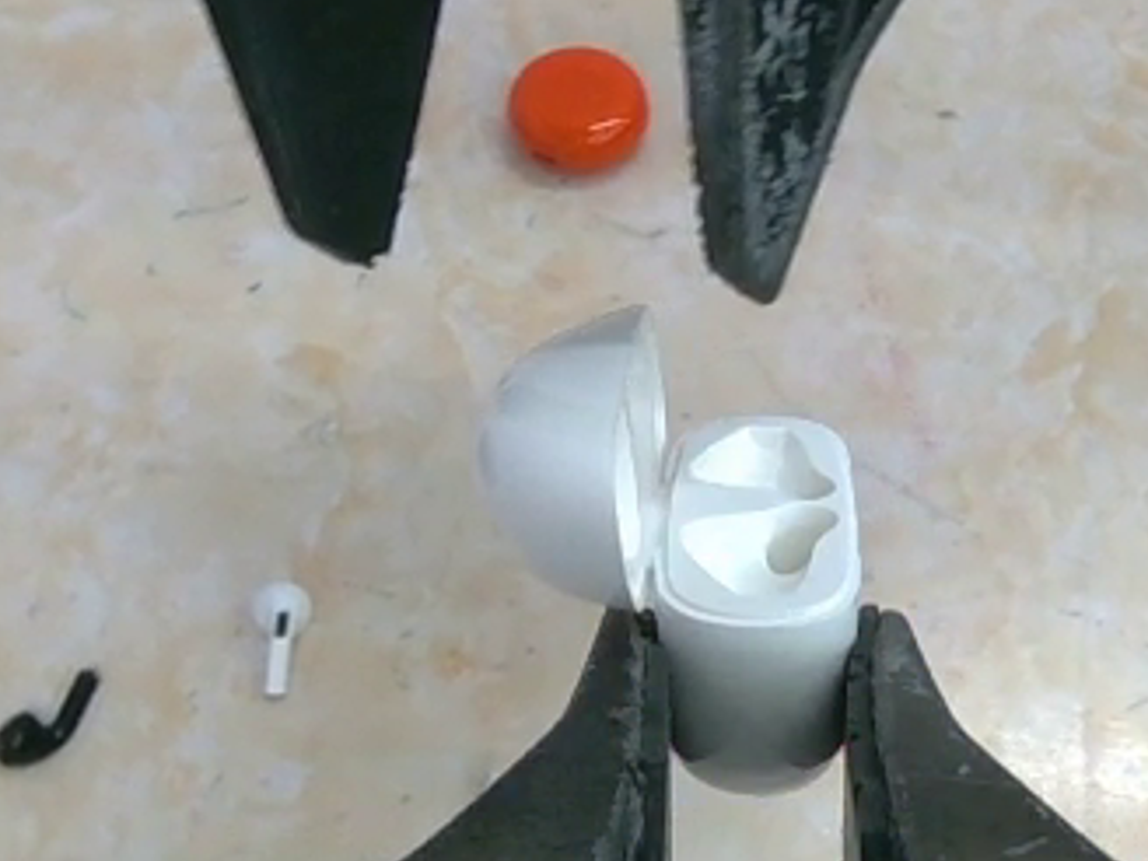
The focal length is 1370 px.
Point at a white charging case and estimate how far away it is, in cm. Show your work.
Position in the image: (722, 530)
Edges: (613, 607), (833, 434)
Apparent span = sqrt((833 - 613)**2 + (607 - 434)**2) = 280 px
True span ~ 2.8 cm
Distance = focal length * true span / apparent span = 1370 * 2.8 / 280 = 13.7 cm
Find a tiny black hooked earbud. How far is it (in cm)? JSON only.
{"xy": [22, 747], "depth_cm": 36.5}
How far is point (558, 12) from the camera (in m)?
0.516
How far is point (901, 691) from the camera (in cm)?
12.3
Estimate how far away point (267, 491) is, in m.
0.414
